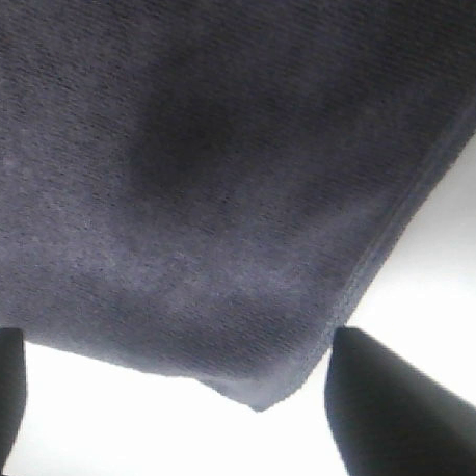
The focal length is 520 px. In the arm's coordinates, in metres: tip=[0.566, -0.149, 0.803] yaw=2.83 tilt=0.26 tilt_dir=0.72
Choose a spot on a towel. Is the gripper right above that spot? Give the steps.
Towel: at (156, 186)
Going straight down, the gripper lands at: (197, 232)
Gap right in the image ~ -0.012 m
Gap up in the image ~ 0.016 m
Image right, in the arm's axes = (cos(yaw), sin(yaw)) = (cos(2.83), sin(2.83)) = (-0.952, 0.307)
Image up, in the arm's axes = (-sin(yaw), cos(yaw)) = (-0.307, -0.952)
Move = gap right * image right + gap up * image up = -0.012 * (-0.952, 0.307) + 0.016 * (-0.307, -0.952) = (0.007, -0.019) m
Target = tip + move = (0.566, -0.149) + (0.007, -0.019) = (0.573, -0.168) m
Length of the move = sqrt(0.007**2 + (-0.019)**2) = 0.02025 m
Lined up (within 0.02 m)? 0.02025 >= 0.02, so no
